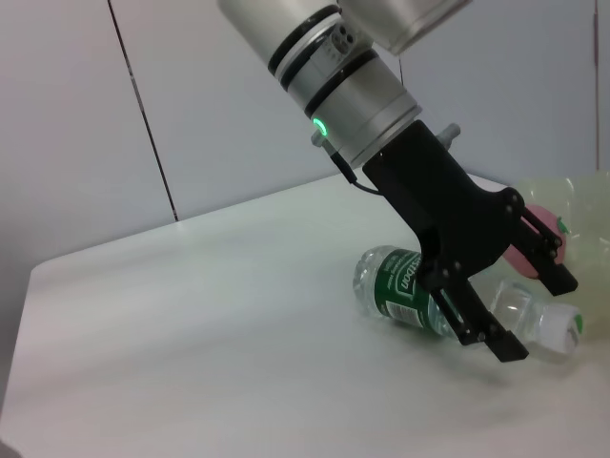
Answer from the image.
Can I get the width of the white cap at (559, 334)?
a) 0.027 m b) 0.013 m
a)
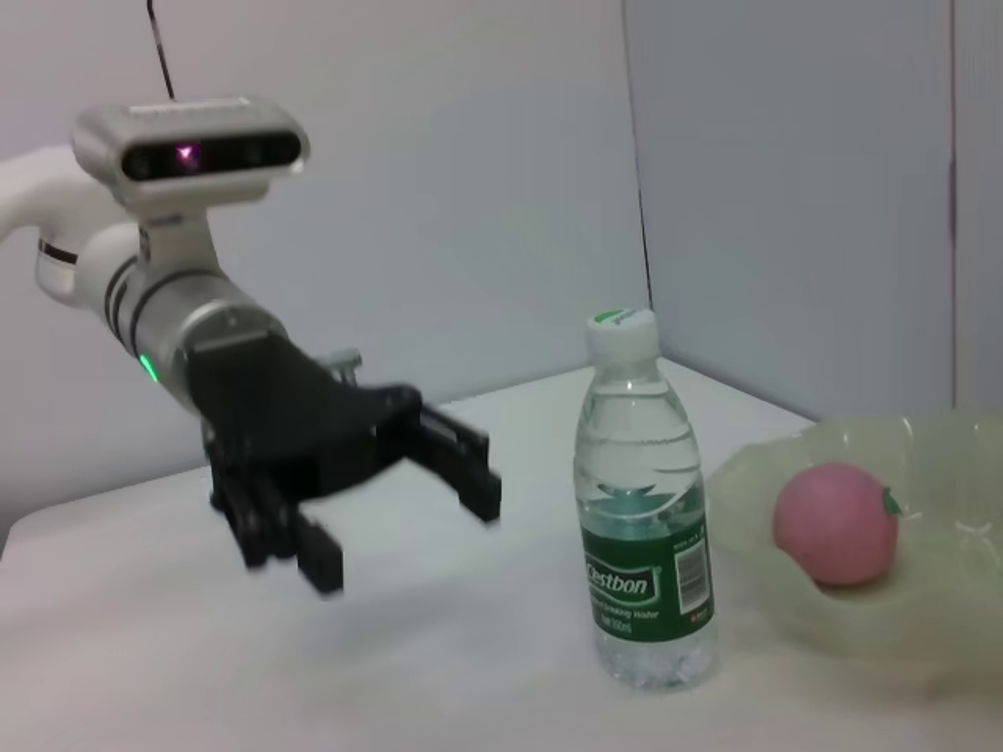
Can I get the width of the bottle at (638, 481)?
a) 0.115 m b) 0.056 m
b)
